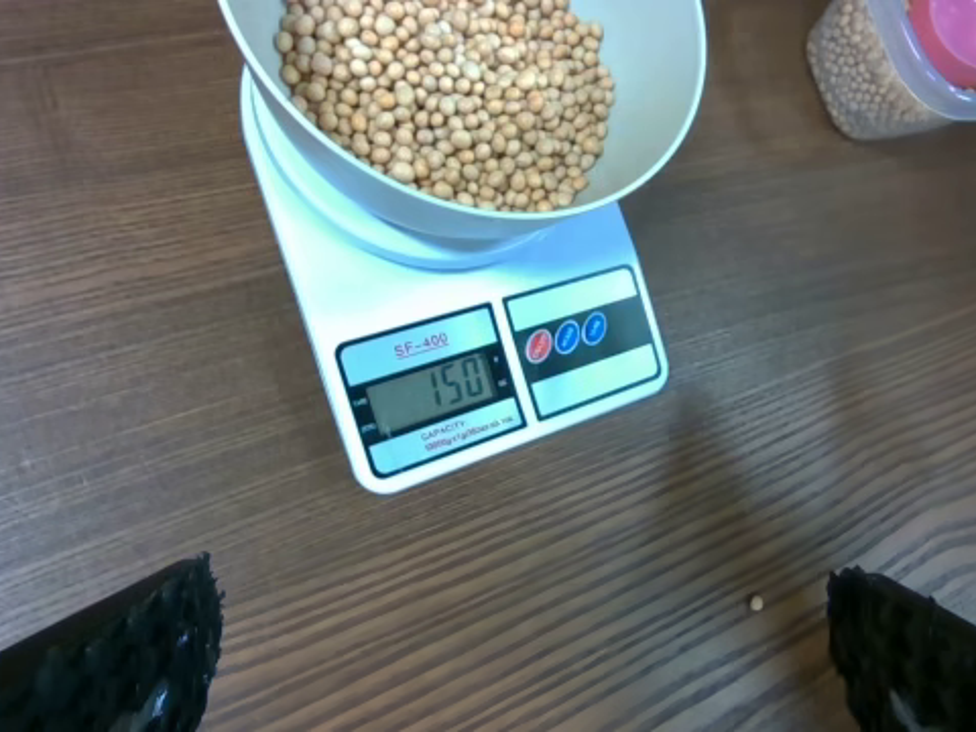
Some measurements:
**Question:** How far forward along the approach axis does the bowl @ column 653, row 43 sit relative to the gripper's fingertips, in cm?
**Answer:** Still 22 cm.

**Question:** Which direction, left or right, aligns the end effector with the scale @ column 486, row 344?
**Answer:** left

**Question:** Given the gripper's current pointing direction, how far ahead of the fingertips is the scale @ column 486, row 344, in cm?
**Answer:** That'd be 18 cm.

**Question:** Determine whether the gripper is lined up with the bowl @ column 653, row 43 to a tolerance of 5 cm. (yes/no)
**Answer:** No.

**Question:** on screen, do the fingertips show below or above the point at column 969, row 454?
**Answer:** The fingertips appear below the point at column 969, row 454 in the photo.

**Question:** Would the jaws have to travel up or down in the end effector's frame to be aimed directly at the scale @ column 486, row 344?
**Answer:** You'd move down.

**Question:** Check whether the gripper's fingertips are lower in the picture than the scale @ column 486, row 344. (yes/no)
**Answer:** Yes.

